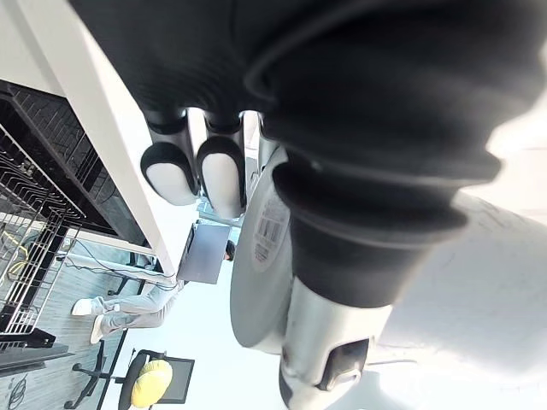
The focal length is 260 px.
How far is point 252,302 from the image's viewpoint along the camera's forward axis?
0.371ft

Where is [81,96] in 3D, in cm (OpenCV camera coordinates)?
(-18.7, -10.8, 24.3)

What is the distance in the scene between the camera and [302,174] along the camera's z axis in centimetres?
6.1

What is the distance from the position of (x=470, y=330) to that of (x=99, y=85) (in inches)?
13.94

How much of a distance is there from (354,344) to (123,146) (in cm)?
37.5

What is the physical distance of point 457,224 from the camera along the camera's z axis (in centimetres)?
6.1

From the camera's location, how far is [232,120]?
0.302 ft

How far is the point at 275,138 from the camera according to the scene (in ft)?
0.205

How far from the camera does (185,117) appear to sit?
9.6 centimetres

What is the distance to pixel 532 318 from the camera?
0.104 m

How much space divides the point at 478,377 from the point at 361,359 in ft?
0.215

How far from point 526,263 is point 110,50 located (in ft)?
0.508

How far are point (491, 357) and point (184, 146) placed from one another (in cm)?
15.2

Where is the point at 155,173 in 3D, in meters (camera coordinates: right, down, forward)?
(-0.050, -0.015, 0.104)

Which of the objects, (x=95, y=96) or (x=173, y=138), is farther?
(x=95, y=96)

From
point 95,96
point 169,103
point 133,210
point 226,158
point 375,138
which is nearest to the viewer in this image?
point 375,138

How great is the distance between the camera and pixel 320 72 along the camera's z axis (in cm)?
5.0

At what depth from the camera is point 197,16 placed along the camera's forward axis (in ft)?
0.178

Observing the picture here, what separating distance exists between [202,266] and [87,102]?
1182 mm

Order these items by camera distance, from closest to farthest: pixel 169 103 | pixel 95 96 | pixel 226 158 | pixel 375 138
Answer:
pixel 375 138 < pixel 169 103 < pixel 226 158 < pixel 95 96

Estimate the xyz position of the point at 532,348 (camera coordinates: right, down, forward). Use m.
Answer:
(0.106, 0.058, 0.108)

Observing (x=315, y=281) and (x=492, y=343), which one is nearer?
(x=315, y=281)
